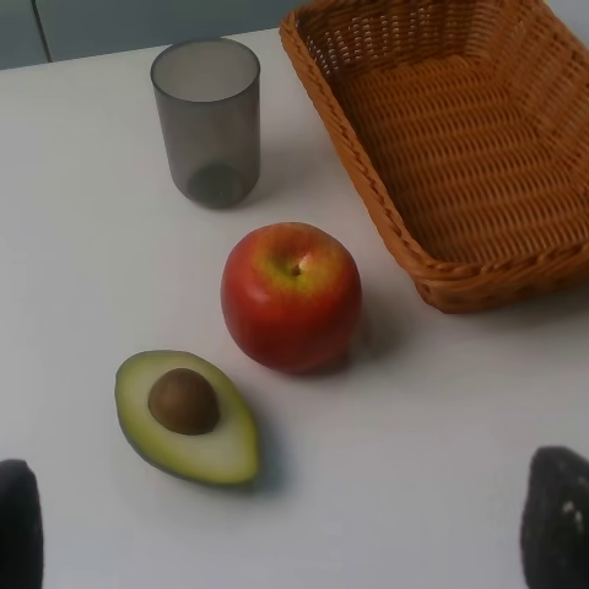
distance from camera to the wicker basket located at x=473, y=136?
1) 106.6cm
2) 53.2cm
2
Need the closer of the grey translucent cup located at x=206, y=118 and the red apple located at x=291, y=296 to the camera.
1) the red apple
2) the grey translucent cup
1
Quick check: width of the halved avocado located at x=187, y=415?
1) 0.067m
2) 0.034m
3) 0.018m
1
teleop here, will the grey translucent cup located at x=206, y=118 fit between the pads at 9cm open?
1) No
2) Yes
2
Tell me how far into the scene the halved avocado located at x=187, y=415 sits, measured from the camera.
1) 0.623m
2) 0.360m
2
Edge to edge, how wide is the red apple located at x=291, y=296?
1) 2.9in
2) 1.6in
1
